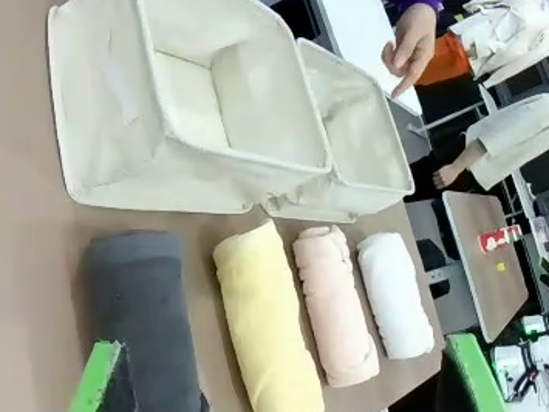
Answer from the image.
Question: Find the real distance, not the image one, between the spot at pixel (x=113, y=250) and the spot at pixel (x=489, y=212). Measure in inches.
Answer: Roughly 103.7 inches.

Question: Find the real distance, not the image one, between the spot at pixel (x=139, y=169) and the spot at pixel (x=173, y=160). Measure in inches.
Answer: Roughly 1.2 inches.

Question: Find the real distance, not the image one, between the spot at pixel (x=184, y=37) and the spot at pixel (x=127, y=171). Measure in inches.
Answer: Roughly 9.6 inches.

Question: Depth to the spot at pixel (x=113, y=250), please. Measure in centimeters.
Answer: Looks like 43.2 centimeters.

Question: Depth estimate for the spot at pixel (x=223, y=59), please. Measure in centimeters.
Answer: Approximately 72.6 centimeters.

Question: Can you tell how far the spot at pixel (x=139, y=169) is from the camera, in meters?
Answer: About 0.464 meters from the camera.

